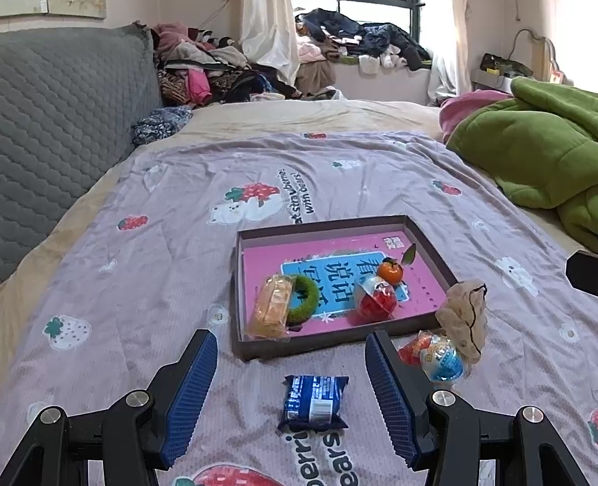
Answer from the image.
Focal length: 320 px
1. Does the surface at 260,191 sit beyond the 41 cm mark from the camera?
Yes
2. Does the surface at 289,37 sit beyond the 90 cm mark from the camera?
Yes
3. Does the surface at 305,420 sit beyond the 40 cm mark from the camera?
No
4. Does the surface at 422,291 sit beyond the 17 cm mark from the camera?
Yes
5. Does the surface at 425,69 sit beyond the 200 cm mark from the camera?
Yes
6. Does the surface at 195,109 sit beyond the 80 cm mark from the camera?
Yes
